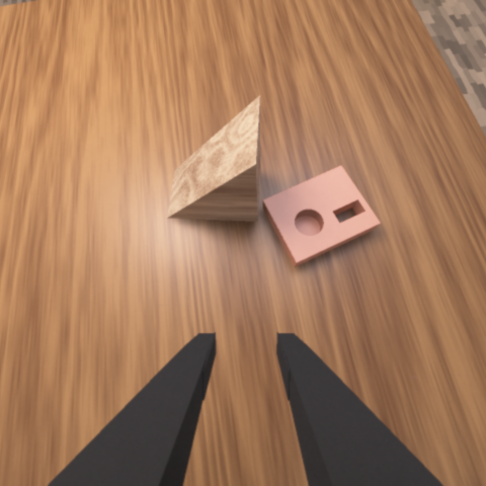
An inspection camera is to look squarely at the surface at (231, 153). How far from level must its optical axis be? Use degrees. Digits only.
44
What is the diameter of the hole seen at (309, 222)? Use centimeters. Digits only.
3
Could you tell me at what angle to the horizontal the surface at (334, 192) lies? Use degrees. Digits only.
0
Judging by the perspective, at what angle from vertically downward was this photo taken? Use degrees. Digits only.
18
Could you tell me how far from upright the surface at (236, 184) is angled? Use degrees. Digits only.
0
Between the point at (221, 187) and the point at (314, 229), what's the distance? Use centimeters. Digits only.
11
